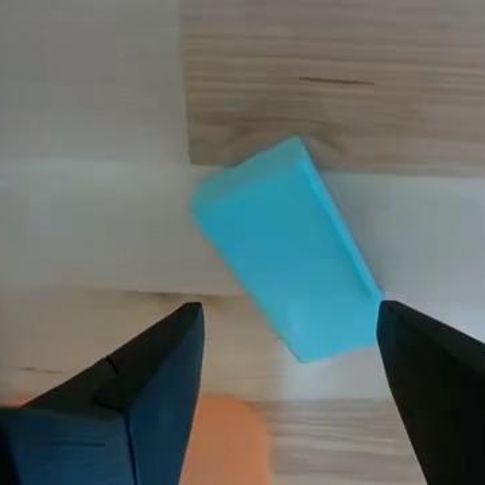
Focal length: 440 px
Move the jaws to point at the light-blue block at 286,284: how far each way? Answer in a sentence. -> To face the light-blue block at 286,284 head-on, the hand should translate 0.0 inches left and 0.2 inches up.
How far in front of the tool tip does the light-blue block at 286,284 sit along the gripper's axis, ignoring sideways offset? Answer in a sentence. -> The along-axis distance from the fingertips to the light-blue block at 286,284 works out to 0.5 inches.
